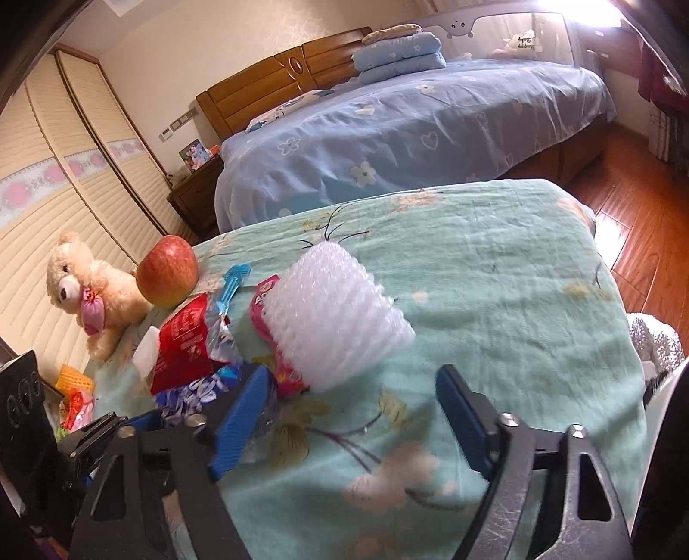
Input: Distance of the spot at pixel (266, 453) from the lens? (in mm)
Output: About 120 mm from the camera.
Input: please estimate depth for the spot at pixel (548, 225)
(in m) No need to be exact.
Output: Close to 0.14 m.
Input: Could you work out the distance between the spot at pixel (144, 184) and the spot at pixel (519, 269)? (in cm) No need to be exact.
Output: Estimated: 190 cm.
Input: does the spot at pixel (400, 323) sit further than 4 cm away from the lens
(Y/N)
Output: Y
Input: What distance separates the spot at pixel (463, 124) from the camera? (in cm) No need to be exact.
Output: The camera is 37 cm from the spot at pixel (463, 124).
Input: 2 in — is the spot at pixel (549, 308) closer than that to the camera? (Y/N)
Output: N
